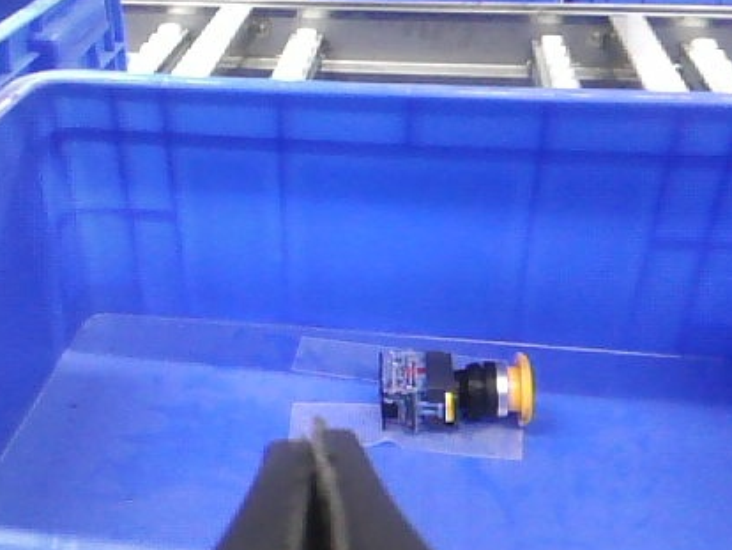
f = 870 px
Q1. What's the front-to-back distance from the spot at <131, 490> to the spot at <442, 308>, relative to the camera?
A1. Approximately 10 centimetres.

Q2. distance from camera to the spot at <326, 534>?
A2. The camera is 9 centimetres from the spot at <326, 534>.

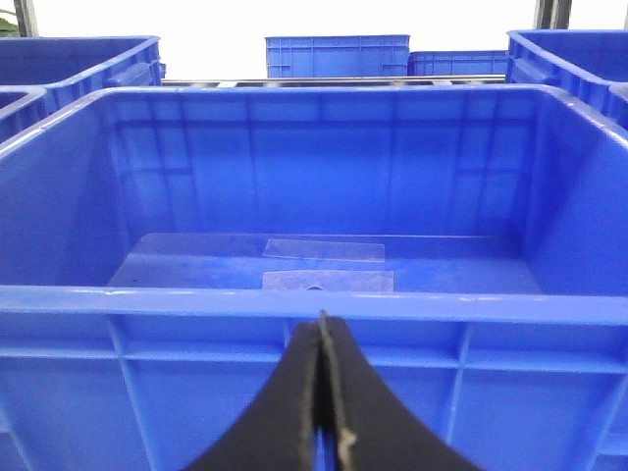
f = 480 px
Q3. What's the front-to-back distance from the spot at <281, 414> to the spot at <314, 255>, relative to the camera?
A3. Approximately 42 centimetres.

Q4. distance from camera to the spot at <62, 400>?
A4. The camera is 22 centimetres from the spot at <62, 400>.

